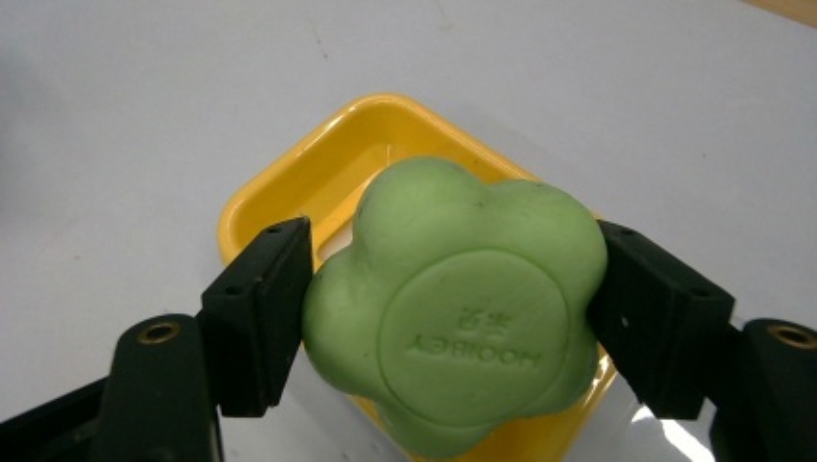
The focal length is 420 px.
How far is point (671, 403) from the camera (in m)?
0.07
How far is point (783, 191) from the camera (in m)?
0.18
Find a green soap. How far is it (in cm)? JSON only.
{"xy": [449, 335], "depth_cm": 7.5}
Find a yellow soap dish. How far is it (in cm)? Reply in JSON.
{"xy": [384, 129], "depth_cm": 17.1}
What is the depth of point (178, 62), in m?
0.24
